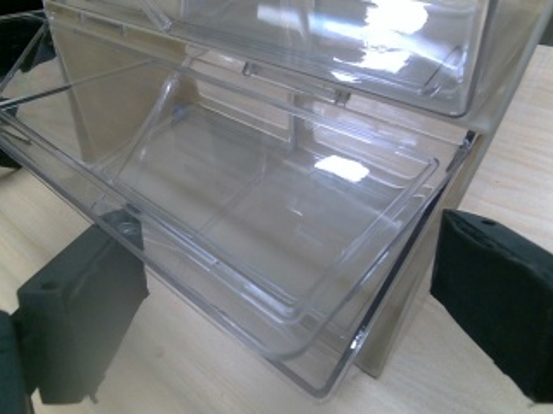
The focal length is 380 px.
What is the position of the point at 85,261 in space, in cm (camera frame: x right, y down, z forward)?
(-3.7, 1.1, 7.1)

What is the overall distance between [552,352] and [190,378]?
0.169 metres

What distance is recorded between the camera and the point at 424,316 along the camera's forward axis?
8.22 inches

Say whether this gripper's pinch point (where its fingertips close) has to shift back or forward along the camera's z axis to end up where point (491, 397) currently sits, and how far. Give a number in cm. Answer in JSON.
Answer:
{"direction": "forward", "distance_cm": 6.8}

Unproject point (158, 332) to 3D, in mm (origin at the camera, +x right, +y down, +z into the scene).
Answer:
(-68, 72, 212)

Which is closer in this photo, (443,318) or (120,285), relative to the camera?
(120,285)

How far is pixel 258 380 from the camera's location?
0.191 meters

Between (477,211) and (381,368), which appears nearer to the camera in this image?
(381,368)

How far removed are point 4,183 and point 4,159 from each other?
0.86 inches

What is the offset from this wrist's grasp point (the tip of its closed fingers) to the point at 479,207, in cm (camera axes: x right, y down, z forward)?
(13.3, -0.6, 14.5)

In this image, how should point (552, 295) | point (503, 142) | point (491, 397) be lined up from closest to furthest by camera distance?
point (552, 295)
point (491, 397)
point (503, 142)

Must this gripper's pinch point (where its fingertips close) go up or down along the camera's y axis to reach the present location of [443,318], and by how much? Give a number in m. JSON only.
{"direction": "down", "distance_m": 0.054}

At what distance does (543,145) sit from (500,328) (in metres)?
0.278

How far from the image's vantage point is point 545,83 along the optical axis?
35.5 centimetres

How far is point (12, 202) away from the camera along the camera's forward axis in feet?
0.964

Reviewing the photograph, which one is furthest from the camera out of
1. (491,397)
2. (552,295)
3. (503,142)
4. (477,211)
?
(503,142)

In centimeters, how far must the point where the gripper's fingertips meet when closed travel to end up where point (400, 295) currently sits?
7.2

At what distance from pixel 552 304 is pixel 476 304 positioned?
0.063 ft

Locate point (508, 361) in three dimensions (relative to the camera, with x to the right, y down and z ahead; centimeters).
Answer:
(4.6, 3.1, 7.7)

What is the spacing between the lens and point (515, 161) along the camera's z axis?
28.6 cm

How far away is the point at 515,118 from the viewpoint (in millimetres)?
321

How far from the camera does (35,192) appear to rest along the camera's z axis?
30.0cm

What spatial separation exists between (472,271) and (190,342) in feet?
0.539

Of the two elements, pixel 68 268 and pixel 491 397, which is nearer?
pixel 68 268

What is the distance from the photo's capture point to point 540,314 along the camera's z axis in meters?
0.069

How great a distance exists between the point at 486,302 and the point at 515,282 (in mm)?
10

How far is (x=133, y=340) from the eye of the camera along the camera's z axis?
0.686ft
